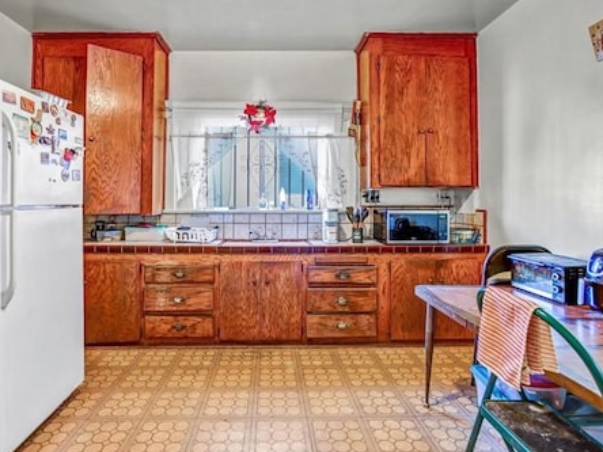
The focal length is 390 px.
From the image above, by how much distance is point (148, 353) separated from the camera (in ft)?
9.49

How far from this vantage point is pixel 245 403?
7.36ft

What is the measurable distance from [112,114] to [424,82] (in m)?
2.47

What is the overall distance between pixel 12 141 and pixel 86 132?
52.3 inches

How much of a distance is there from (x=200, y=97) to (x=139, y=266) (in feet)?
5.18

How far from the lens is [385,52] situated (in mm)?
3145

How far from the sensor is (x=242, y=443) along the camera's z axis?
6.19 ft

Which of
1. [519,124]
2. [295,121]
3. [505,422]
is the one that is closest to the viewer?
[505,422]

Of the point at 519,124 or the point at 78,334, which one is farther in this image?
the point at 519,124

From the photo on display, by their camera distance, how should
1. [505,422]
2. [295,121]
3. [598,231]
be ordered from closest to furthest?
[505,422]
[598,231]
[295,121]

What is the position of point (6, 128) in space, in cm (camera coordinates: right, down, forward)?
(-122, -40, 152)

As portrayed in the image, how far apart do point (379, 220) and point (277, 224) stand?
34.9 inches

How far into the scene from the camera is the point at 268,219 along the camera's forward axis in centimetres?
350

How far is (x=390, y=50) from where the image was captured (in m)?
3.15

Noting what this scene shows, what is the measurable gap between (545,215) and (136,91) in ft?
9.89

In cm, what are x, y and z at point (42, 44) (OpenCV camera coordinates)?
(-207, -146, 293)

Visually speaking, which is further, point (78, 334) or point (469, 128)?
point (469, 128)

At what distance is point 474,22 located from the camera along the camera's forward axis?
3.03 metres

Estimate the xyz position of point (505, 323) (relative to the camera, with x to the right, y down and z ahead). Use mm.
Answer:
(621, 296, 1260)

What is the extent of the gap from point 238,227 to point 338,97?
4.88 ft

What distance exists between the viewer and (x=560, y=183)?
94.0 inches

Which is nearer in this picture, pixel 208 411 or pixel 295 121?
pixel 208 411

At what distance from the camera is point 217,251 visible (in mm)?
3002
